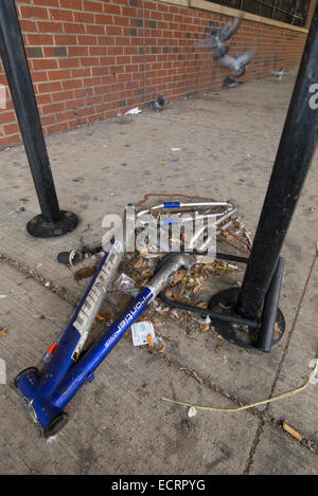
The distance between the lens and the vandalized bicycle frame is 877 mm.
The distance between the lens and the bike frame down tube is 834 mm.
The distance between the lens and pixel [250, 361] is 907 mm.
The distance between the lens and pixel [164, 312] is 1026 mm.
The distance between the lens and pixel [13, 302] is 1051 mm.
The distance between the lens and pixel [118, 380] is 856 mm.
